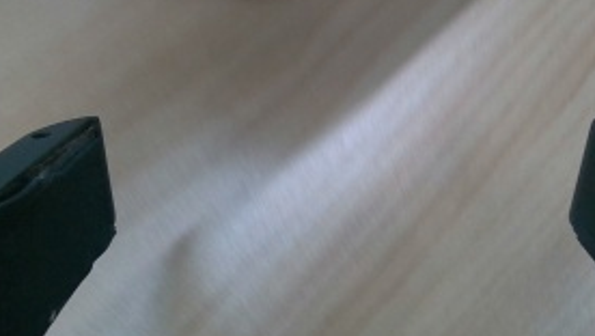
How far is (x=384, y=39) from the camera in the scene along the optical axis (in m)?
0.150

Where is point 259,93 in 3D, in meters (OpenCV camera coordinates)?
(-0.011, -0.023, 0.143)

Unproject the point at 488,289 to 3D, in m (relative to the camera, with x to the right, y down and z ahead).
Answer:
(0.050, 0.032, 0.123)

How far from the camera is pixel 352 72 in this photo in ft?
0.479

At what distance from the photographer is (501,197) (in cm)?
13.1

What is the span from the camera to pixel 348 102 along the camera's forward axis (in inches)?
5.60

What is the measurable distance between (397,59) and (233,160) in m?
0.061

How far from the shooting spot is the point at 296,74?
5.74 inches

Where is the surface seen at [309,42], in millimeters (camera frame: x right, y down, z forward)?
(4, -41, 150)

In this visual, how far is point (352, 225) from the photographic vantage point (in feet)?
0.423

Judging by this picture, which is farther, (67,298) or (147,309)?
(147,309)

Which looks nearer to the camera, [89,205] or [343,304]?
[89,205]

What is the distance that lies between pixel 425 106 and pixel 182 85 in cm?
7.5

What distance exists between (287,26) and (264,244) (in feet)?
0.236

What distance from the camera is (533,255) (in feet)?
0.412

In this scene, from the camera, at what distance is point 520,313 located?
120mm

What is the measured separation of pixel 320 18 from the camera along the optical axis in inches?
6.04

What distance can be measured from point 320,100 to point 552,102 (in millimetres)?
73

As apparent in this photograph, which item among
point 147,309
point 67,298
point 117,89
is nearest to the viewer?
point 67,298

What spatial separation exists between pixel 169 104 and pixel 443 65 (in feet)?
0.284

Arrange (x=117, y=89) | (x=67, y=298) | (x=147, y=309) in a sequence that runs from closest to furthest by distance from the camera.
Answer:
(x=67, y=298) < (x=147, y=309) < (x=117, y=89)

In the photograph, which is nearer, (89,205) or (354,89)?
(89,205)

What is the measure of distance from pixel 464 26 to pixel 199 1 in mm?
90
